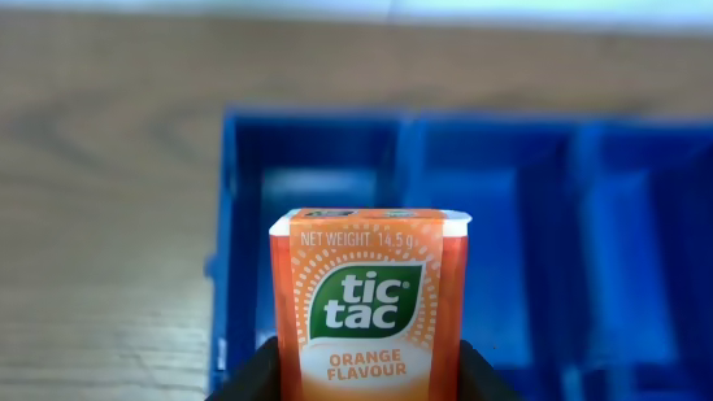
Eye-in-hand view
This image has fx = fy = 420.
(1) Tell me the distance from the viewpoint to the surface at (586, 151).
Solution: 9.2 in.
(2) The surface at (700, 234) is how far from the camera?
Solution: 10.1 in.
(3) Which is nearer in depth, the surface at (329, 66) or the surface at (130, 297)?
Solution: The surface at (130, 297).
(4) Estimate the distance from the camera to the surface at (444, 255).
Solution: 3.0 in.
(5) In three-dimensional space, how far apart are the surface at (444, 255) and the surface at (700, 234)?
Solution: 10.5 in.
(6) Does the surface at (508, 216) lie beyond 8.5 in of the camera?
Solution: Yes.
